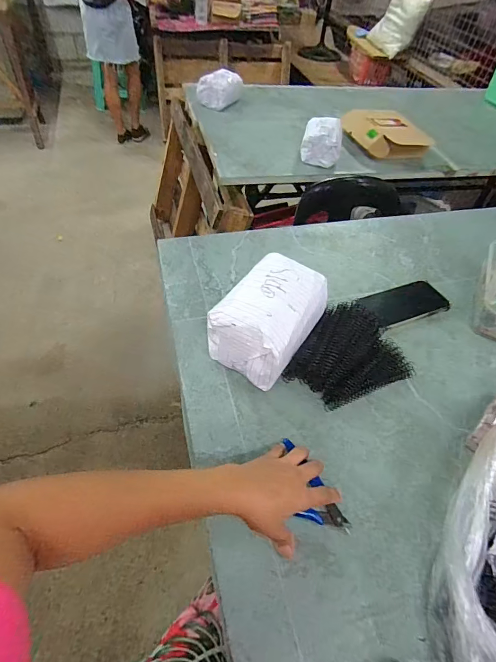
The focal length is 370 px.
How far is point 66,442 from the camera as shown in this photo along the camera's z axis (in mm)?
1402

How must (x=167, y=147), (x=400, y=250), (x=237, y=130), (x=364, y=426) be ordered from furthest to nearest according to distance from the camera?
(x=167, y=147) > (x=237, y=130) > (x=400, y=250) > (x=364, y=426)

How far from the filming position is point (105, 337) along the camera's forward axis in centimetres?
178.9

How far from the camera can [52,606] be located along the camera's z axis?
40.86 inches

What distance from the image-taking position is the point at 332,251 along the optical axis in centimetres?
80.3

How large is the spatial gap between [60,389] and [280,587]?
57.82 inches

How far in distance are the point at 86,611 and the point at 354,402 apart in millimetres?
1067

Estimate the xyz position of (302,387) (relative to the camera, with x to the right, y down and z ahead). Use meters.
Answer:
(0.080, 0.083, 0.547)

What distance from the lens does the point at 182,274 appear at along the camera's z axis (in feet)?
2.34

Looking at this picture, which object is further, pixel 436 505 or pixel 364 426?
pixel 364 426

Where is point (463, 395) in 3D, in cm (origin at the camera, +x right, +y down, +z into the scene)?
(33.1, 9.9, 57.2)

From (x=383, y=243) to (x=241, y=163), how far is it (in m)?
0.71

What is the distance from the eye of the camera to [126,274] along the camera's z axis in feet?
6.25

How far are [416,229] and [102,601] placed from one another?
1.33m

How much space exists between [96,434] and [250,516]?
4.047ft

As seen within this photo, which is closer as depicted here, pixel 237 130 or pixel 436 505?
pixel 436 505

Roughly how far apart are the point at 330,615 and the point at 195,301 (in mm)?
478

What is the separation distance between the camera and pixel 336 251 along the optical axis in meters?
0.81

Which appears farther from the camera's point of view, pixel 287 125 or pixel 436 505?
pixel 287 125

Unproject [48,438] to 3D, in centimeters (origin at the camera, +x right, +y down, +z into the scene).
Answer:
(-74.5, 40.2, 138.7)

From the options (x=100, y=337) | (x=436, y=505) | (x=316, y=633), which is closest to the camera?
(x=316, y=633)

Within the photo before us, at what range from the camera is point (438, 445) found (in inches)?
19.91

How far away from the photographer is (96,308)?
1791 millimetres
